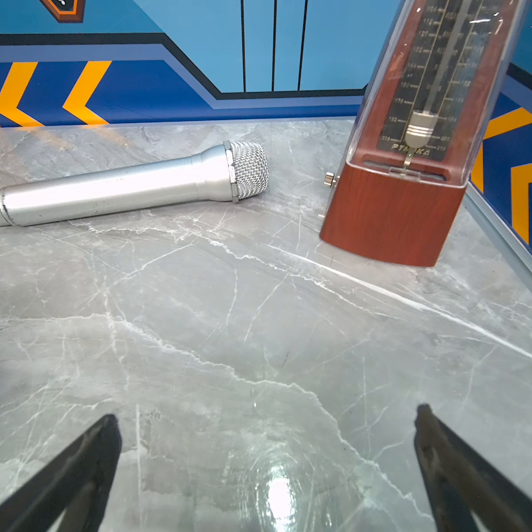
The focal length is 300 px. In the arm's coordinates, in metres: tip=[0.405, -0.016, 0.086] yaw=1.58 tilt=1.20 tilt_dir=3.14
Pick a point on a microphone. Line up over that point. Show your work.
Microphone: at (225, 174)
Going straight down, the gripper lands at: (266, 473)
Error right in the image ≈ -0.037 m
Error up in the image ≈ 0.190 m
Image right, in the arm's axes = (cos(yaw), sin(yaw)) = (cos(1.58), sin(1.58)) = (-0.009, 1.000)
Image up, in the arm's axes = (-sin(yaw), cos(yaw)) = (-1.000, -0.009)
Move = error right × image right + error up × image up = -0.037 × (-0.009, 1.000) + 0.190 × (-1.000, -0.009) = (-0.190, -0.039) m
New position = tip + move = (0.405, -0.016) + (-0.190, -0.039) = (0.215, -0.055) m
Distance to move = √((-0.190)² + (-0.039)²) = 0.194 m
Lined up to begin with (within 0.02 m)? 0.194 ≥ 0.02, so no
